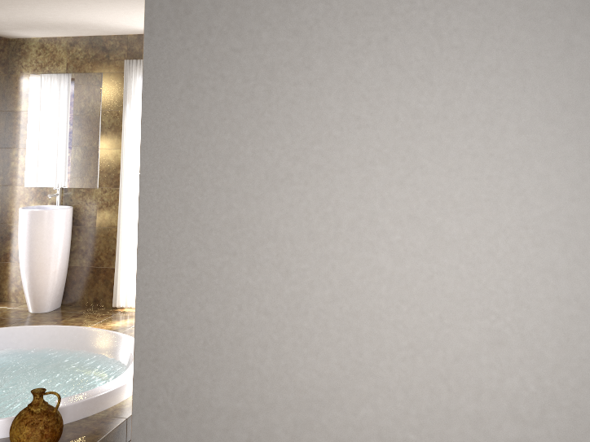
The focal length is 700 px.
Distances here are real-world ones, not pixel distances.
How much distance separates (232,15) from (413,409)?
1.32 m

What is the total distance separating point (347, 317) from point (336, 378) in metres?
0.18

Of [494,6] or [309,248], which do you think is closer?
[494,6]

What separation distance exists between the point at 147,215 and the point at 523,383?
1.25m

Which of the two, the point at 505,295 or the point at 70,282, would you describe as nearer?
the point at 505,295

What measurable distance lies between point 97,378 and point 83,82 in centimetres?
303

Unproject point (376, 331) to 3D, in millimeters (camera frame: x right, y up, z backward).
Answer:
(245, -319, -2245)

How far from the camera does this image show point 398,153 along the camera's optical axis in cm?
217

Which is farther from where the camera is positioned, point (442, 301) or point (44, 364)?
point (44, 364)

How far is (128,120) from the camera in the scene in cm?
652

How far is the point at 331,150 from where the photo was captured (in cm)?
222

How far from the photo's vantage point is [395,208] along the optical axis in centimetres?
219

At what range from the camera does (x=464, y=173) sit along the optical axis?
212cm

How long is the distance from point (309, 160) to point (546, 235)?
73cm

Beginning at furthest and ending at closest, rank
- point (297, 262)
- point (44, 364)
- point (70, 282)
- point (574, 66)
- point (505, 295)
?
point (70, 282) → point (44, 364) → point (297, 262) → point (505, 295) → point (574, 66)

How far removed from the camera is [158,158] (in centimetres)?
236

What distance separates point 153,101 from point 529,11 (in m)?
1.24

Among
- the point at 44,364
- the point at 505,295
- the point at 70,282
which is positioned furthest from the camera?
the point at 70,282

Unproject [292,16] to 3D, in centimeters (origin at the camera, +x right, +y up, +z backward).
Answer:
(-1, 65, -220)

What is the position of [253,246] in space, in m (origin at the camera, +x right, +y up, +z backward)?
(-0.13, -0.07, -2.31)

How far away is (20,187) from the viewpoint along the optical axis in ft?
22.6

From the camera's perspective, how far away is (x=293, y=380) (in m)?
2.33

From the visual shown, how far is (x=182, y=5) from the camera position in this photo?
90.0 inches
